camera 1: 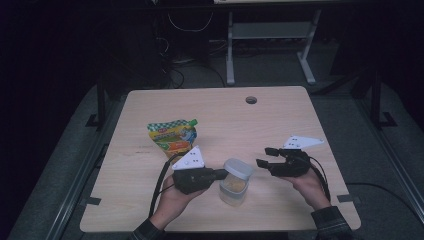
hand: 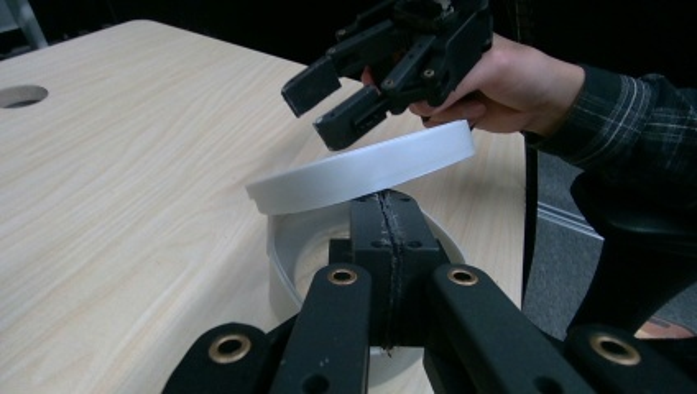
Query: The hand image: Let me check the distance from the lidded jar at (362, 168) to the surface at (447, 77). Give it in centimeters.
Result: ~12.4 cm
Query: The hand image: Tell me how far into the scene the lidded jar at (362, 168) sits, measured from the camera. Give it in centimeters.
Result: ~11.4 cm
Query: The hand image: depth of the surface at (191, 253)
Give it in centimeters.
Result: ~25.8 cm
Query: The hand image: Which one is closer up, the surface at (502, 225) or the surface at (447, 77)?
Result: The surface at (447, 77)
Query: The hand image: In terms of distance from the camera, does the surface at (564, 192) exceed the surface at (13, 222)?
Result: Yes
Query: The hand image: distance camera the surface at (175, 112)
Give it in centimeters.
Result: ~38.3 cm
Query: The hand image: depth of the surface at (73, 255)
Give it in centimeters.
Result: ~24.5 cm
